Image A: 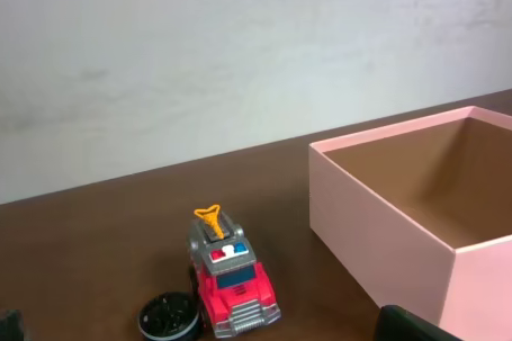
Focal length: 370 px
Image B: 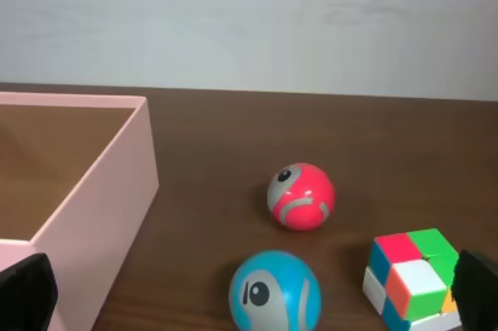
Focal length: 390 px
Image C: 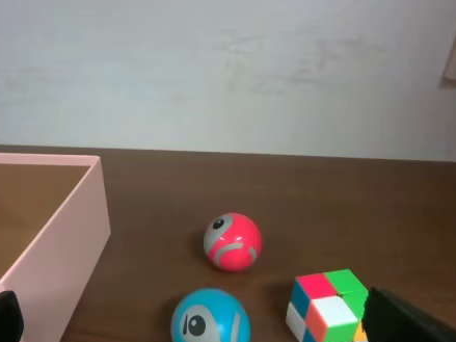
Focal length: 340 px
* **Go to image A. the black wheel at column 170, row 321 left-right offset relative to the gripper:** left 1 in
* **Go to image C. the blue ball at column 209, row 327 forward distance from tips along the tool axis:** 4 in
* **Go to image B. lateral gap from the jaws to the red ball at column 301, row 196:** right 2 in
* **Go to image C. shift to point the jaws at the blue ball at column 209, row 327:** right 1 in, then down 5 in
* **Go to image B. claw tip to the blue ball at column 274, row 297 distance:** 6 in
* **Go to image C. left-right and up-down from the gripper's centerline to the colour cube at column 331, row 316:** right 4 in, then down 5 in
